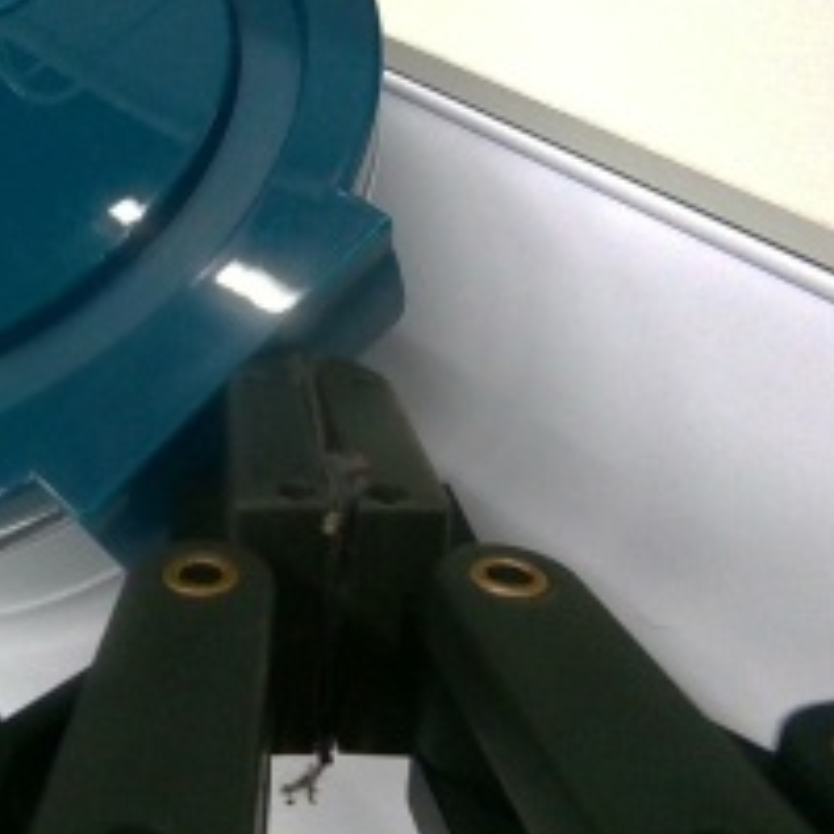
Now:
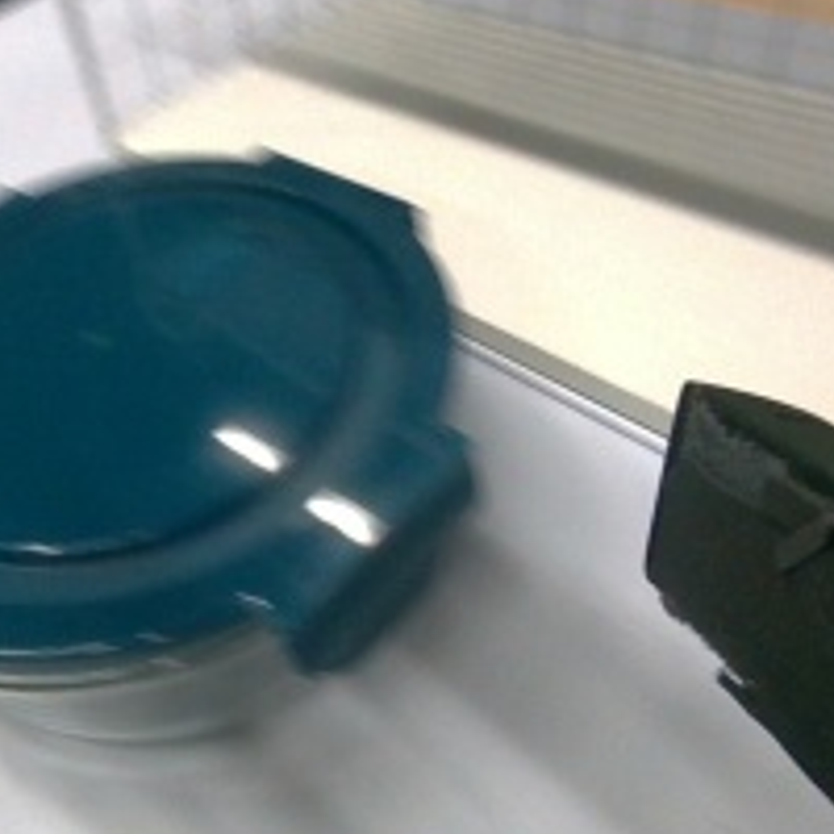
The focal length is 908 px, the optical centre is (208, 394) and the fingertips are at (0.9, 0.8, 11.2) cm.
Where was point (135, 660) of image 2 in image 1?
out of view
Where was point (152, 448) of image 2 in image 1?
out of view
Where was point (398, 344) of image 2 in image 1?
[293, 64]
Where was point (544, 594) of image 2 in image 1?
[493, 410]
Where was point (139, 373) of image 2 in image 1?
out of view
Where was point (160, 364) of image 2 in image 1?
out of view
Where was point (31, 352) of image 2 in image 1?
out of view
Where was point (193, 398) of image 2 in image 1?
[3, 156]
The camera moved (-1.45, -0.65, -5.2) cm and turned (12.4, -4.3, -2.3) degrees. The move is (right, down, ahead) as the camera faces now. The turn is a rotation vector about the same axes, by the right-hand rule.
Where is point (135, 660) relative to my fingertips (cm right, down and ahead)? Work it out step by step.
Same point in image 1: out of view, so can't triangulate
Depth by eye: about 14.3 cm
Right of the camera = (x - centre x) * depth / focal length = (135 - 208) * 14.3 / 908 = -1.1 cm
Down from the camera = (y - centre y) * depth / focal length = (660 - 394) * 14.3 / 908 = 4.2 cm
From the fingertips = (right, down, depth) - fingertips = (-1.1, 4.2, 14.3) - (0.9, 0.8, 11.2) = (-2.0, 3.4, 3.1) cm
Between the fingers? no
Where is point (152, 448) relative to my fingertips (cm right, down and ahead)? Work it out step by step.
Same point in image 1: out of view, so can't triangulate
Depth by eye: about 16.9 cm
Right of the camera = (x - centre x) * depth / focal length = (152 - 208) * 16.9 / 908 = -1.0 cm
Down from the camera = (y - centre y) * depth / focal length = (448 - 394) * 16.9 / 908 = 1.0 cm
From the fingertips = (right, down, depth) - fingertips = (-1.0, 1.0, 16.9) - (0.9, 0.8, 11.2) = (-1.9, 0.2, 5.7) cm
Between the fingers? no
